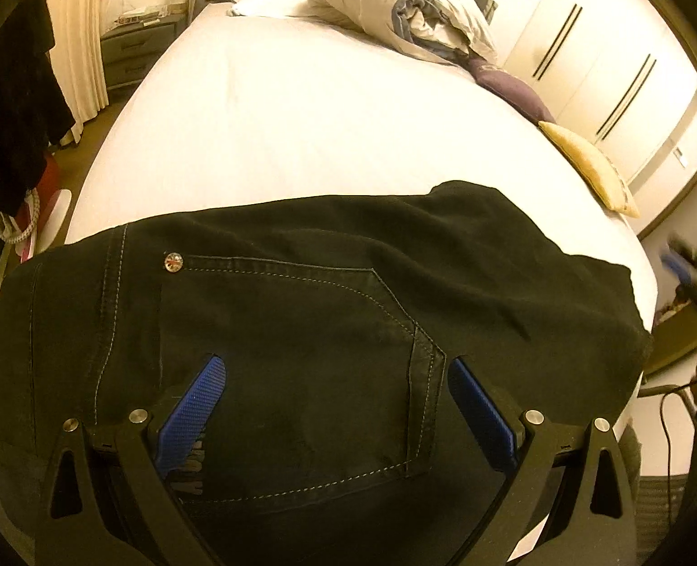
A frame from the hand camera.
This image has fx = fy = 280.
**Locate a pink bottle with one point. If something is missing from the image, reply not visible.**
not visible

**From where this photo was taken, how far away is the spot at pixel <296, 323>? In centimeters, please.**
Depth: 14.5 centimetres.

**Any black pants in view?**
yes

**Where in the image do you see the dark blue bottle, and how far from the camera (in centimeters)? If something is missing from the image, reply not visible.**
not visible

